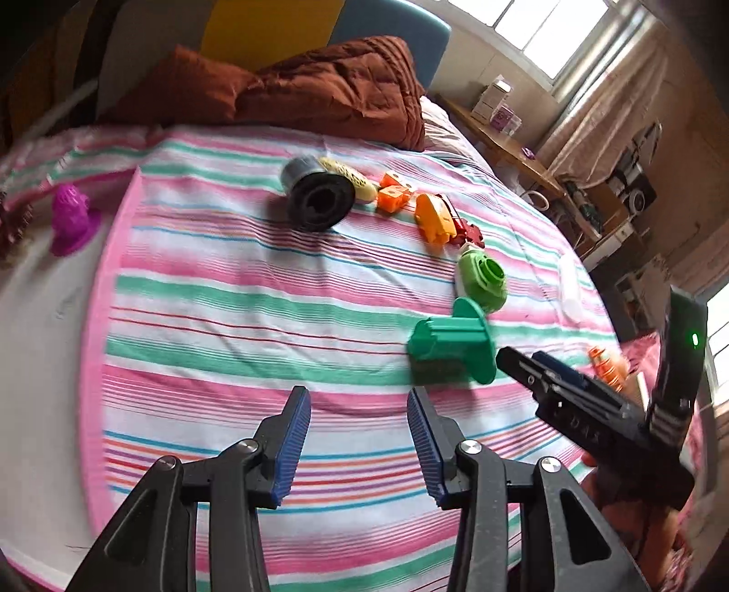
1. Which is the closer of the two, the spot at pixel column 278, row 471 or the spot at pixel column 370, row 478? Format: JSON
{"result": "spot at pixel column 278, row 471"}
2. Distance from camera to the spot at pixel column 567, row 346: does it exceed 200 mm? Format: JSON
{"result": true}
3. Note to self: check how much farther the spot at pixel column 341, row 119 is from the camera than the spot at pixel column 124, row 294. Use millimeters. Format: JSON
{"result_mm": 178}
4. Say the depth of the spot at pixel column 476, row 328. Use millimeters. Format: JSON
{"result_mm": 200}
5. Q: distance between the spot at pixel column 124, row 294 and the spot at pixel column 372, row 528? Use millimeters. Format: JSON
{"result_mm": 213}
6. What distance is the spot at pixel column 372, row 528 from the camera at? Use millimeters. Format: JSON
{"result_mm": 129}
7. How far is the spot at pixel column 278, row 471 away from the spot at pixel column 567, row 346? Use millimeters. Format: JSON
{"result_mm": 401}
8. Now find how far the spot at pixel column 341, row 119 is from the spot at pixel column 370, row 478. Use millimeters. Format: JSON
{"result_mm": 407}
